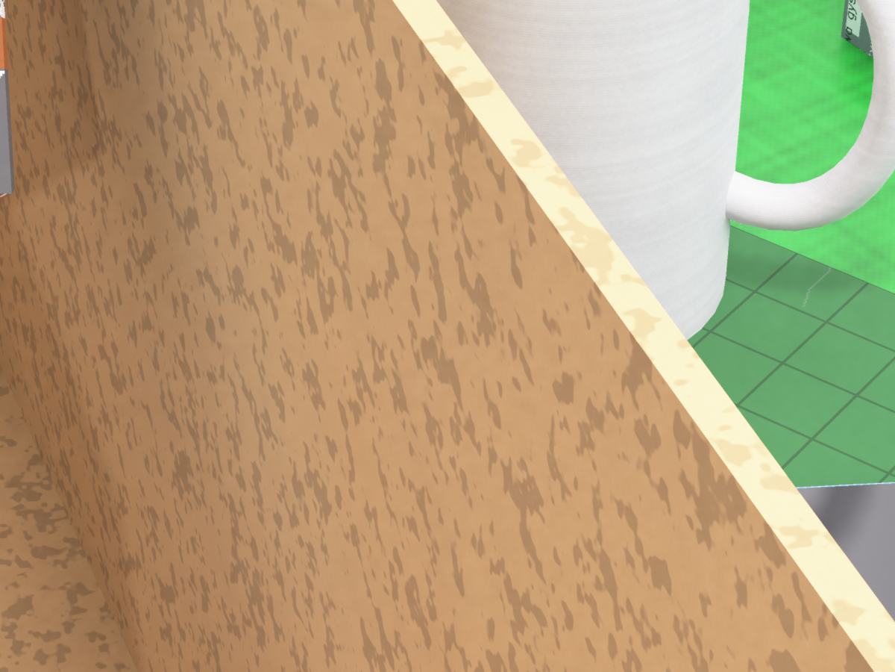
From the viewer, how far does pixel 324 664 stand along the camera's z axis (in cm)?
43.8

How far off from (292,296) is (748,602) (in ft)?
0.46

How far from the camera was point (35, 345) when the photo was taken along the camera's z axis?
1.968 ft

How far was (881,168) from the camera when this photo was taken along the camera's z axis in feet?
2.09

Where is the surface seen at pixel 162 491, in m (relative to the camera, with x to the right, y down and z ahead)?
(-0.047, 0.026, 0.517)

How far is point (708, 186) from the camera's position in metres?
0.64

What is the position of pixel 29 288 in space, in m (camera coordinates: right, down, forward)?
(-0.080, -0.009, 0.593)

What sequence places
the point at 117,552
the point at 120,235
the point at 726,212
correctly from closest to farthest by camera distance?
the point at 120,235 → the point at 117,552 → the point at 726,212

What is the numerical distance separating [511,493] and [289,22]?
0.08 m

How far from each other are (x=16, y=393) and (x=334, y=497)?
0.23m

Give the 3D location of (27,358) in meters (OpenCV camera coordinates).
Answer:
(-0.082, 0.004, 0.611)

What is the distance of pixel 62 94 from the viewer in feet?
1.72

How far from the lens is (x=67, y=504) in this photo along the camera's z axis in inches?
23.77

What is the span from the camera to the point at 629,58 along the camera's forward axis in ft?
1.98

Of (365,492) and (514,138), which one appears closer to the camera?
(514,138)

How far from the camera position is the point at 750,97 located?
73.6 cm

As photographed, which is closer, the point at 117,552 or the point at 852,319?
the point at 117,552

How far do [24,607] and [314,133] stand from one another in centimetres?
22.3

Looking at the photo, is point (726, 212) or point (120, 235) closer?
point (120, 235)

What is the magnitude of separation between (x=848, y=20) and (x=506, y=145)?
1.453 ft

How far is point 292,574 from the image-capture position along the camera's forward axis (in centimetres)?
44.5

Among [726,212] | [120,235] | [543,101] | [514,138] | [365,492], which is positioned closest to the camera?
[514,138]
